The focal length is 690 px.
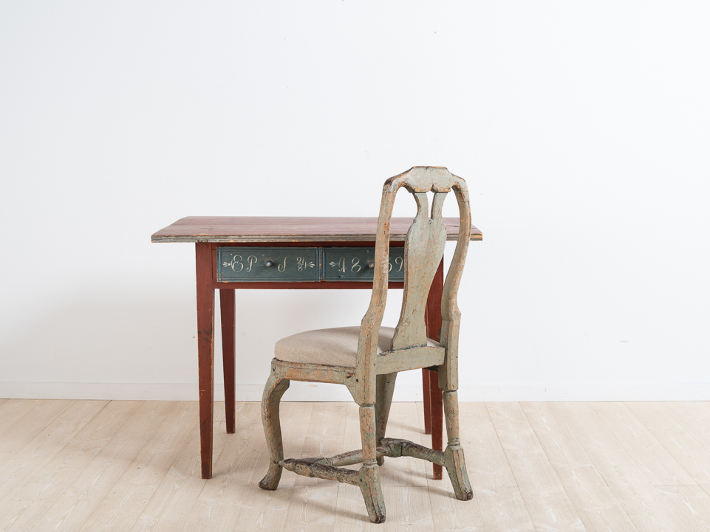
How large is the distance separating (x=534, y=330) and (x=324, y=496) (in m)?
1.45

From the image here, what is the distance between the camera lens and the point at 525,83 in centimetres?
310

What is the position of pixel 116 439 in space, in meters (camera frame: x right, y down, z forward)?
(-0.94, 0.69, 2.71)

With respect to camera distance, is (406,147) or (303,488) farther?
(406,147)

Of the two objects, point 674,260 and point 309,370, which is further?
point 674,260

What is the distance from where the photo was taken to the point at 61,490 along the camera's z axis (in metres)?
2.23

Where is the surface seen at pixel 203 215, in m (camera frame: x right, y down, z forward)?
(-0.69, -0.23, 3.14)

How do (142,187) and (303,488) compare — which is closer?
(303,488)

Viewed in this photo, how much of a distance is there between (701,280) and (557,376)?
80cm

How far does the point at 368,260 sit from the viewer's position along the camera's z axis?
2.24 metres

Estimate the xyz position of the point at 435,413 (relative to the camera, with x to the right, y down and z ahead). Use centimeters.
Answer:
(27, 50, 236)

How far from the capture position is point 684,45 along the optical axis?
309cm

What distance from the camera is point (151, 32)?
3.07 m

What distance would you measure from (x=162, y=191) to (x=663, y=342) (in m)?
2.43

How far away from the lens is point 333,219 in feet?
9.02

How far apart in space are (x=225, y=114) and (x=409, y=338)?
158 cm

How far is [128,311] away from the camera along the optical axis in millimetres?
3219

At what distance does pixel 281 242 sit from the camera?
218 cm

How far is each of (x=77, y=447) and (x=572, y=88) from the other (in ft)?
8.40

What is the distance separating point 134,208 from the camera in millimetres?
3144

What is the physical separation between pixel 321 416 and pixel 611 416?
1262mm
